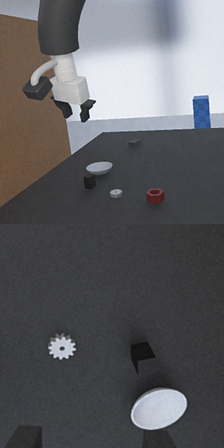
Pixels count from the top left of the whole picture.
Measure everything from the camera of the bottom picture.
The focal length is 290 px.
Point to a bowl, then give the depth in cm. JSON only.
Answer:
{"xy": [158, 408], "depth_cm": 46.1}

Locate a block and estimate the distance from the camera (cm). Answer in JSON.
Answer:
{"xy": [143, 358], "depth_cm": 36.0}

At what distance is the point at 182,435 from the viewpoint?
521 millimetres

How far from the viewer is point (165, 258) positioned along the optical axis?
332mm

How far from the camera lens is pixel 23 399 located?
1.313 ft

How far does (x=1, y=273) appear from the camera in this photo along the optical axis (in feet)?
0.990

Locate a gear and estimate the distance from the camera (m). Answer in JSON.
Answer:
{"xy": [61, 346], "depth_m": 0.354}

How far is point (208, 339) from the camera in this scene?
1.340ft

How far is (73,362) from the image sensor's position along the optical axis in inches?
15.07

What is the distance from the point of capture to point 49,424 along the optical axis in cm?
43.8
